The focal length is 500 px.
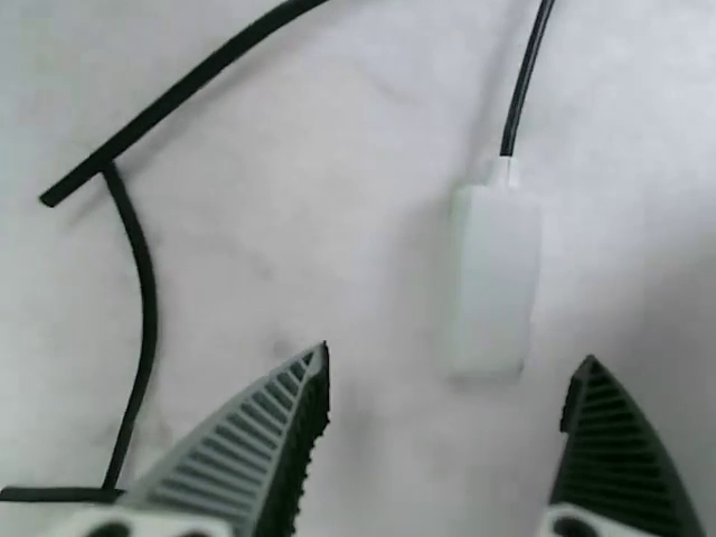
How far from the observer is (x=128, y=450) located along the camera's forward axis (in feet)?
0.577

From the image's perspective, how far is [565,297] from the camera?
15.0 centimetres

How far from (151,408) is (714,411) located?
0.180 metres

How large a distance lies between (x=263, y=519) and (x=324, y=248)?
8.7 centimetres

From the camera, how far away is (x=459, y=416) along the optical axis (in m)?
0.162

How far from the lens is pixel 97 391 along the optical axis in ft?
0.562

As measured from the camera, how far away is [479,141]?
143 millimetres

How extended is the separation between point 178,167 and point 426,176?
74 millimetres

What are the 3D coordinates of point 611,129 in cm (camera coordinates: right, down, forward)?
(6.9, -3.8, 13.9)

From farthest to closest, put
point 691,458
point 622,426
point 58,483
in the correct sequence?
1. point 58,483
2. point 691,458
3. point 622,426

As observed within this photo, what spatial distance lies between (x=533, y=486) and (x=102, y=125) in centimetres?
17.6

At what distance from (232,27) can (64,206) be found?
0.076m

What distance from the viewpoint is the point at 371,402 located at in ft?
0.536

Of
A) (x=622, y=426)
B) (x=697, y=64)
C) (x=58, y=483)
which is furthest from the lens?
(x=58, y=483)

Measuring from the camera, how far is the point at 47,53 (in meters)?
0.149

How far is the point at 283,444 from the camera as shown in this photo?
9.4cm

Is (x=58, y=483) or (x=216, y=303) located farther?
(x=58, y=483)

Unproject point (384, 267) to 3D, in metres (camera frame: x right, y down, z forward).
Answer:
(0.008, 0.000, 0.153)

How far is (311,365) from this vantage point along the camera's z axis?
11.6cm

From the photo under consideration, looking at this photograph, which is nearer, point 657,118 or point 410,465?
point 657,118

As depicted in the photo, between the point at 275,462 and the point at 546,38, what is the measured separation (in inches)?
4.90

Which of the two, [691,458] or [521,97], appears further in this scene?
[691,458]

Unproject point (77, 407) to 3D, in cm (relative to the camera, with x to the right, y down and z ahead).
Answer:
(-9.6, 4.7, 17.4)
